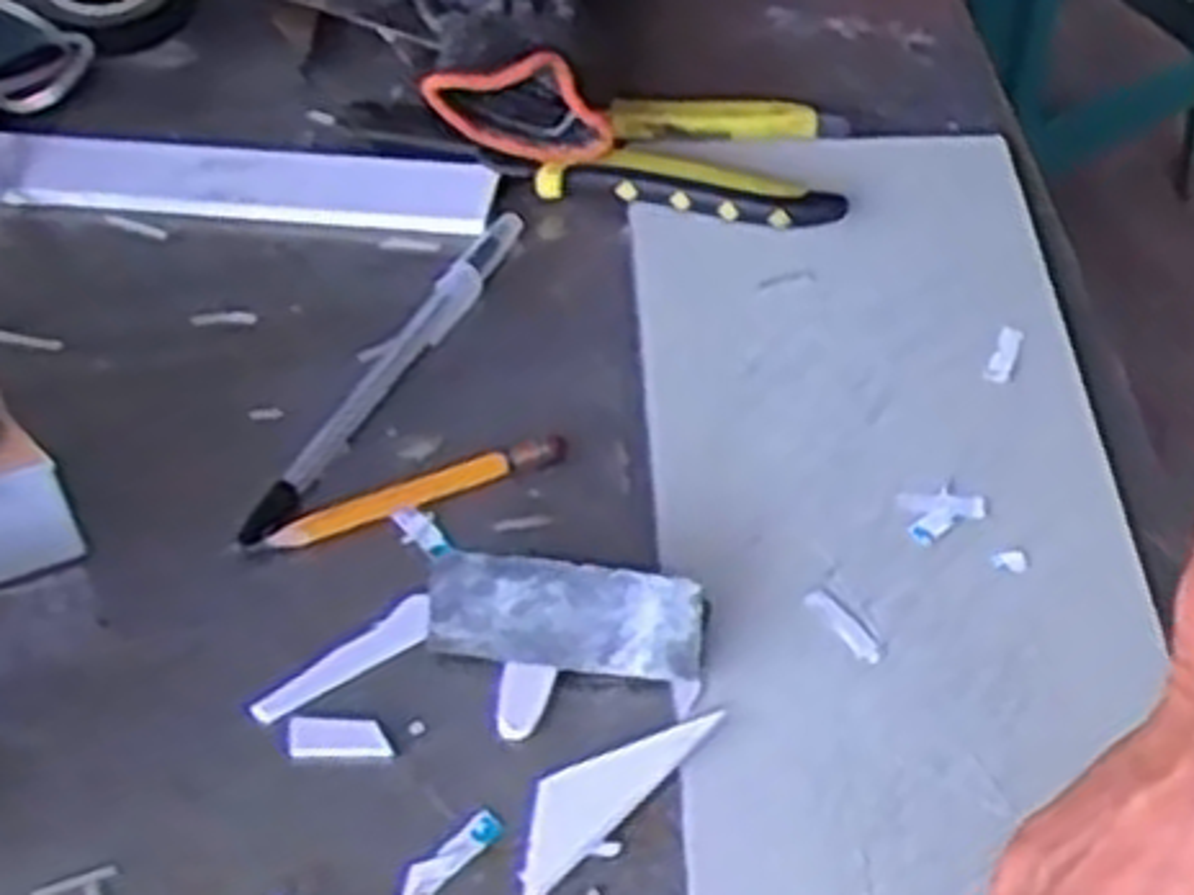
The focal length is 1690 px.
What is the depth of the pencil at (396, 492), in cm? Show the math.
Edge pixels: (262, 545), (565, 441)
Real span across the line of sight ≈ 9.3 cm
Span in pixels = √((565 - 262)² + (545 - 441)²) = 320 px
Distance = focal length · real span / span in pixels = 1690 · 9.3 / 320 = 49.1 cm
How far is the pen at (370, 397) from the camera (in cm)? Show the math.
Edge pixels: (516, 215), (239, 545)
Real span across the line of sight ≈ 13.3 cm
Span in pixels = √((516 - 239)² + (545 - 215)²) = 431 px
Distance = focal length · real span / span in pixels = 1690 · 13.3 / 431 = 52.2 cm
